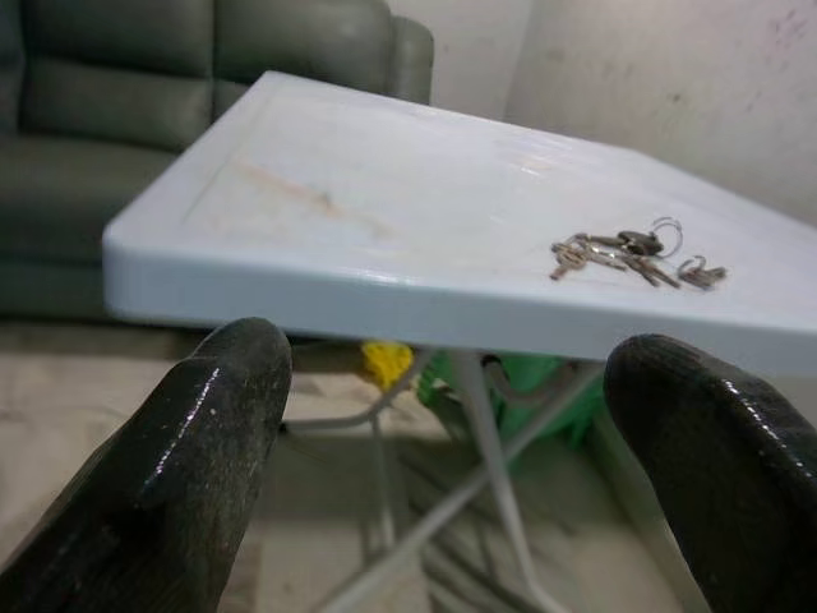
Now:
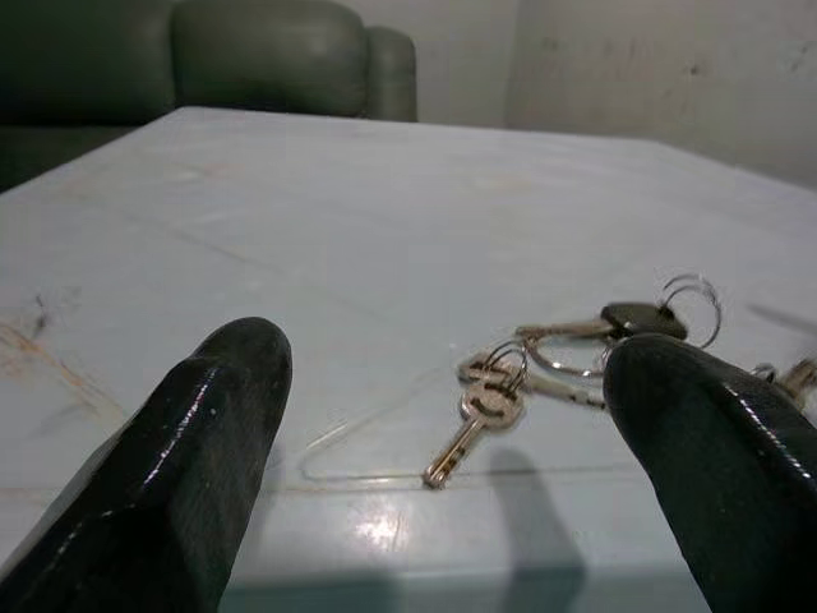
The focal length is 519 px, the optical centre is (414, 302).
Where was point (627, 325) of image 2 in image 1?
[633, 240]
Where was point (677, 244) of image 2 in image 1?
[656, 213]
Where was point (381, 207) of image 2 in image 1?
[465, 167]
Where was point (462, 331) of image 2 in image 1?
[546, 232]
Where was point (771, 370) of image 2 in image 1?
[704, 268]
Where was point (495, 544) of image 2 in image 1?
[587, 296]
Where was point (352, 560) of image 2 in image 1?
[533, 292]
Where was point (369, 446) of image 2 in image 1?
[522, 264]
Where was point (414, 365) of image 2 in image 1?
[528, 241]
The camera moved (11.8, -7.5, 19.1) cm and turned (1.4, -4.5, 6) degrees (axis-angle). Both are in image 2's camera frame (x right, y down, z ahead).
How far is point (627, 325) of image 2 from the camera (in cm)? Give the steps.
In image 1: (633, 240)
Lens distortion: small
Corrected for the turn = (633, 240) rotated by (-1.4, 4.5, -6) degrees = (674, 225)
Parallax in y = 225 - 325 = -100 px
Pixels from centre = 225 - 302 = -77 px
Depth = (focal length × move down - pixels from centre × move ahead) / parallax = (519 × (-7.5) - (-77) × 19.1) / (-100) = (-3892.5 - (-1470.7)) / (-100) = -2421.8 / (-100) = 24.2 cm
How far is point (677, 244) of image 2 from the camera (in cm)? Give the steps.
In image 1: (656, 213)
Lens distortion: small
Corrected for the turn = (656, 213) rotated by (-1.4, 4.5, -6) degrees = (696, 195)
Parallax in y = 195 - 244 = -49 px
Pixels from centre = 195 - 302 = -107 px
Depth = (focal length × move down - pixels from centre × move ahead) / parallax = (519 × (-7.5) - (-107) × 19.1) / (-49) = (-3892.5 - (-2043.7)) / (-49) = -1848.8 / (-49) = 37.7 cm
